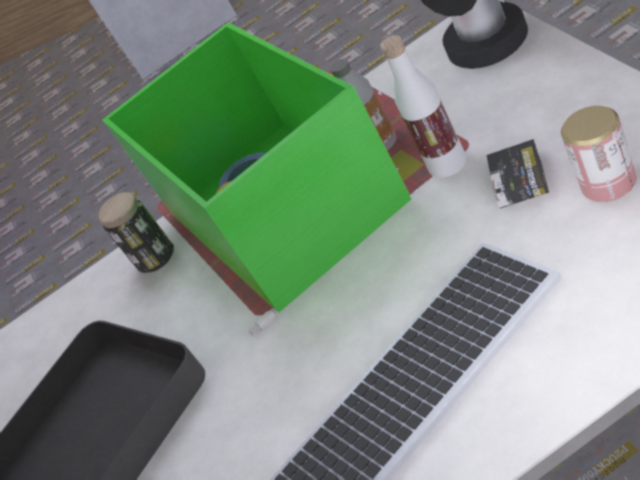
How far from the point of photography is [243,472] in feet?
4.137

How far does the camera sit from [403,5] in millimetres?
3148

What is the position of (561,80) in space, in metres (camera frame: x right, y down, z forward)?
(0.368, -0.243, 1.525)

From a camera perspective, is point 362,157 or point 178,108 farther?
point 178,108

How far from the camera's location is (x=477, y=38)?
162.5 cm

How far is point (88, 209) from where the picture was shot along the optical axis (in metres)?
3.116

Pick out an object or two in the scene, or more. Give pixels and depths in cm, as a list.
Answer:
- plug (262, 323): 142.0 cm
- jar (136, 232): 157.6 cm

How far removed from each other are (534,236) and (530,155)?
0.132 metres

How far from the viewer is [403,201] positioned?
1474 millimetres

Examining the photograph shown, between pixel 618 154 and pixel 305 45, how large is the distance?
2089 millimetres

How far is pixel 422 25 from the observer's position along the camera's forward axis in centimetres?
302.0

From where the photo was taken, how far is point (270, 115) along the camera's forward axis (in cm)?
173.9

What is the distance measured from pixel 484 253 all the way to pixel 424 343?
15.4 cm

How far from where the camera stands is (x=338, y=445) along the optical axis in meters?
1.204

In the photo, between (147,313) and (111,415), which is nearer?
(111,415)

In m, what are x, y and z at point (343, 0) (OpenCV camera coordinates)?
(0.078, -0.799, 3.337)

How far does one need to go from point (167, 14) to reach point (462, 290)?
2.459 m

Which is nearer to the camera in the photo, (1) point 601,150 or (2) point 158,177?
(1) point 601,150
